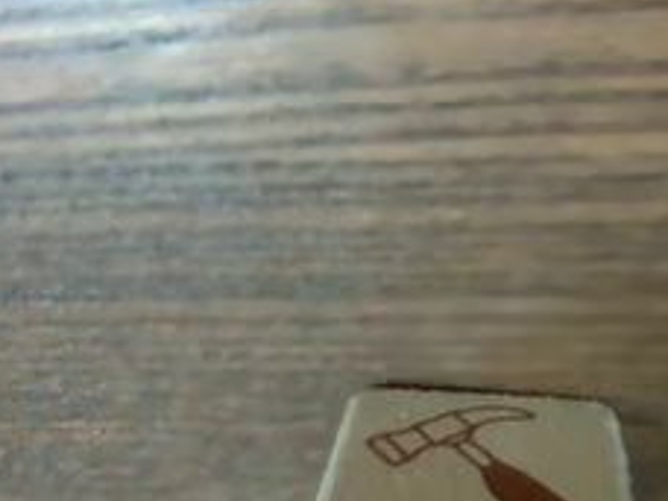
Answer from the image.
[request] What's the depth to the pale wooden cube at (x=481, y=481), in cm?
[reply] about 8.8 cm
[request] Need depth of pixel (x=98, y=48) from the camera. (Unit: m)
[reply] about 0.101 m
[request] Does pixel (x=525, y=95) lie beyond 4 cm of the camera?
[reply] yes
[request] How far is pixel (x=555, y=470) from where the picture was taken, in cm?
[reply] about 8.9 cm
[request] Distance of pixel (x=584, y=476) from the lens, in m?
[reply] about 0.089 m
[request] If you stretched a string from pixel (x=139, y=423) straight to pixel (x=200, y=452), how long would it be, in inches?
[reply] about 0.3 in
